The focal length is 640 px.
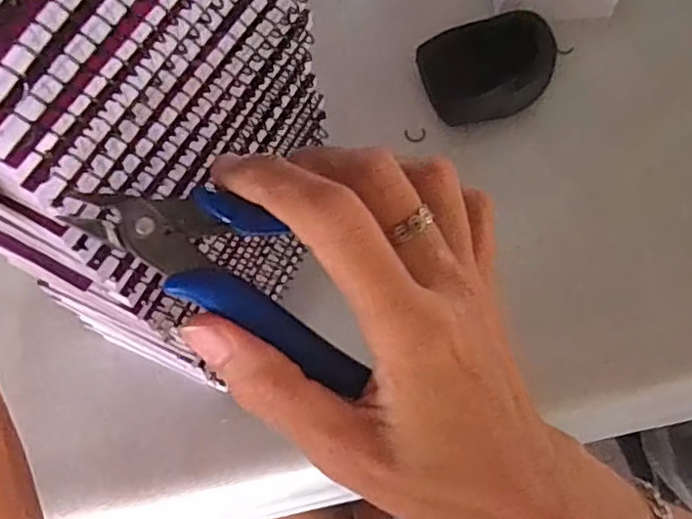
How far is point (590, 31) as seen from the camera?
429 millimetres

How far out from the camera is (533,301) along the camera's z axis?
366 mm

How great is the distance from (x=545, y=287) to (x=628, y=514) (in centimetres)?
15.9

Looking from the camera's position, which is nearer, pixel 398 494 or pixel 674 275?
pixel 398 494

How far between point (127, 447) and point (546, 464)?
8.89 inches

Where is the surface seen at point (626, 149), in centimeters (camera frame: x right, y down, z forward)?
(17.8, -7.0, 39.7)

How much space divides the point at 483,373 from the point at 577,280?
0.645ft

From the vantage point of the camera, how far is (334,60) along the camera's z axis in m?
0.432

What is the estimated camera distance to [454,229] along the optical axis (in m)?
0.208

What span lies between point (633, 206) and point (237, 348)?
28.7cm

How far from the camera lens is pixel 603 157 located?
395mm

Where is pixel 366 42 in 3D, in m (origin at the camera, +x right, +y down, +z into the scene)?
(0.015, -0.148, 0.436)

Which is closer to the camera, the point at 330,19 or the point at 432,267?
the point at 432,267

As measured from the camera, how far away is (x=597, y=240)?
372 mm

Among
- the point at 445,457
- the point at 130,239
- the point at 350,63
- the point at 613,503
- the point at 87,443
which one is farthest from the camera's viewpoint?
the point at 350,63

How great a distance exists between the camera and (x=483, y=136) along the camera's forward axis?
0.402 meters

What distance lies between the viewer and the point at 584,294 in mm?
366

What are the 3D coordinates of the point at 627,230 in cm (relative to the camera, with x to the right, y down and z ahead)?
(16.8, -1.8, 37.2)

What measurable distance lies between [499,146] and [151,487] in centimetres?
28.1

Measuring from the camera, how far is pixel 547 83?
40.6 cm

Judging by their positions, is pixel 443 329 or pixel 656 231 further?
pixel 656 231

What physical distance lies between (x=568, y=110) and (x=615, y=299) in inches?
4.98

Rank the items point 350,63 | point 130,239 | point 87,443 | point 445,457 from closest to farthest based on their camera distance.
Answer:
point 130,239, point 445,457, point 87,443, point 350,63
